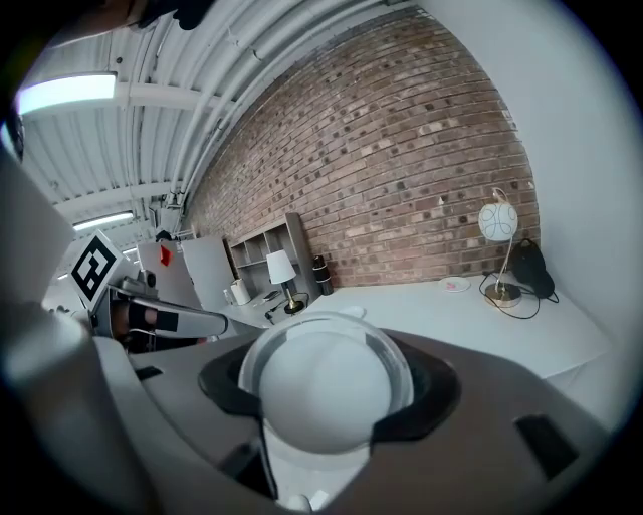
How far from the camera would you say pixel (329,214) is? Answer: 933 millimetres.
How far from the camera would you say pixel (429,335) is? Answer: 400 millimetres.
How far from the camera would you say pixel (222,167) is? Answer: 1448 millimetres.
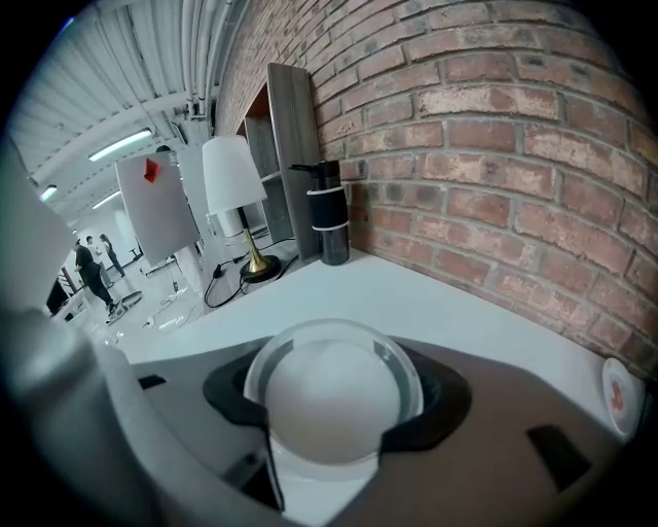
How far from the camera would you say pixel (272,212) is? Answer: 627 millimetres.
How far from the camera would you say pixel (210,203) is? Answer: 308 millimetres.
How far from the camera would you say pixel (251,275) is? Answer: 417 millimetres.
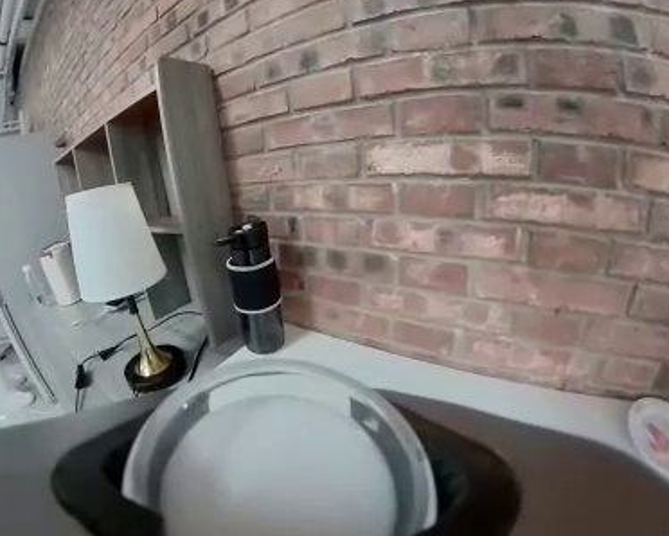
How far from the camera would you say pixel (171,26) is? Answer: 439 millimetres.
How far from the camera would you say pixel (459,245) is? Answer: 396 millimetres.
How far from the camera would you say pixel (461,322) is? Answer: 435 millimetres.
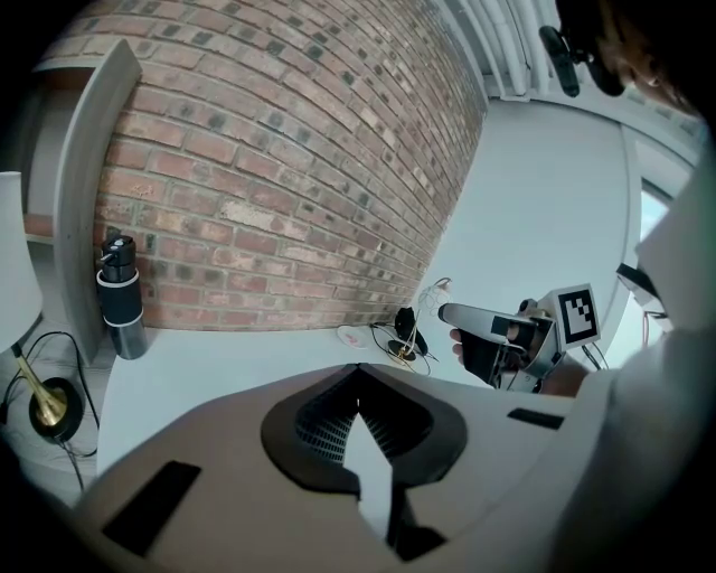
How far from the camera would you say pixel (323,156) is? Answer: 385 millimetres.
How far from the camera would you say pixel (323,379) is? Answer: 85 millimetres.
How far from the camera would you say pixel (288,212) is? Answer: 404 millimetres.
